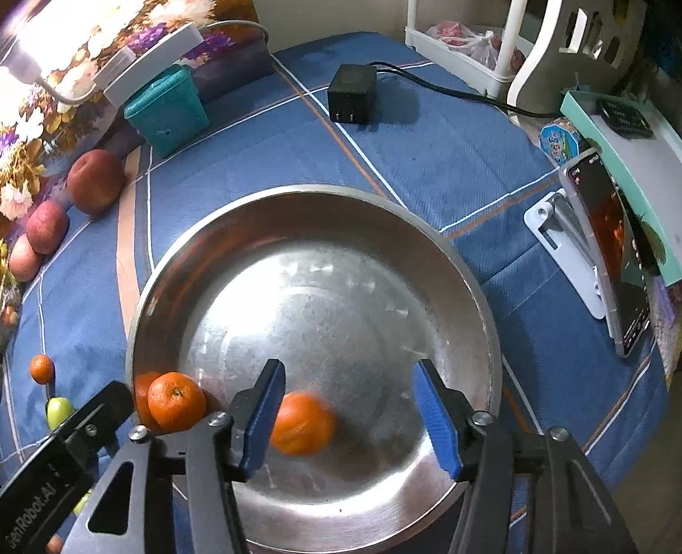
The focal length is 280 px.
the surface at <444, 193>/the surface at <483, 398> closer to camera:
The surface at <483, 398>
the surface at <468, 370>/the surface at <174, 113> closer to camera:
The surface at <468, 370>
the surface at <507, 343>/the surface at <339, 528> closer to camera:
The surface at <339, 528>
